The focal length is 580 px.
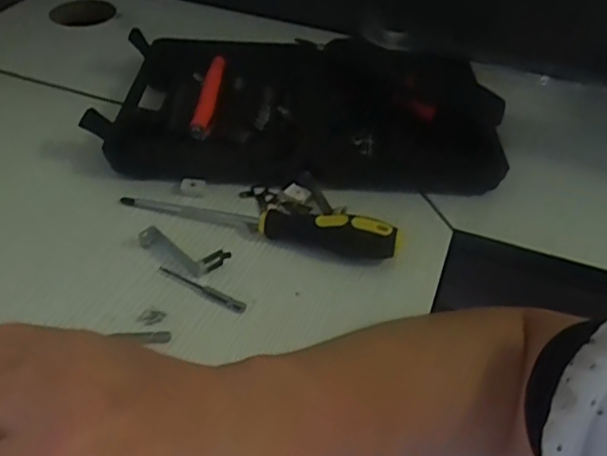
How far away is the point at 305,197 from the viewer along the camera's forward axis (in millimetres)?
475

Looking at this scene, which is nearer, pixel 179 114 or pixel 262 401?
pixel 262 401

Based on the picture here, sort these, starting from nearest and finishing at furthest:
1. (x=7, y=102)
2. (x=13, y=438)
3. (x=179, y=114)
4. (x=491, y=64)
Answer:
(x=13, y=438), (x=179, y=114), (x=7, y=102), (x=491, y=64)

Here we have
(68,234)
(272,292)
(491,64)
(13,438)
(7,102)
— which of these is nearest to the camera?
(13,438)

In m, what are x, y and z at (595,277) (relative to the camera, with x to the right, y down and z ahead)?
(0.227, 0.039, 0.449)

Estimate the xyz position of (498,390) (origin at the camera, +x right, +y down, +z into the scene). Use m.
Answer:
(0.099, 0.083, 0.294)

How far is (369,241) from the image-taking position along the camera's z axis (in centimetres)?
41.8

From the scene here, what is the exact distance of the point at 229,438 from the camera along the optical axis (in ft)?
0.605

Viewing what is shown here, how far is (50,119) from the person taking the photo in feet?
1.802

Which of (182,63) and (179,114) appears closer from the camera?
(179,114)

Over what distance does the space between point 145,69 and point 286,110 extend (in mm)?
157

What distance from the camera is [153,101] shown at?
55.7cm

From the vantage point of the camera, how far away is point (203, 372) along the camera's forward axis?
208mm

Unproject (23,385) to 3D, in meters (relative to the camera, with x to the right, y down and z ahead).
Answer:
(-0.077, 0.043, 0.159)

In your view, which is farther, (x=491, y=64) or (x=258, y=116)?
(x=491, y=64)

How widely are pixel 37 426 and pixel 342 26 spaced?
0.676 m

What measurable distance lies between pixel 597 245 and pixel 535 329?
296mm

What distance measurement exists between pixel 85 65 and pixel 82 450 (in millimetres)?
572

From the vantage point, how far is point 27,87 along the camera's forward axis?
0.591m

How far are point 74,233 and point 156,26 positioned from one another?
34.7 cm

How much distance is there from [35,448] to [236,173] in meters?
0.364

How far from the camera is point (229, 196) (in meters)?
0.481

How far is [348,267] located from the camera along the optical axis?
17.00 inches
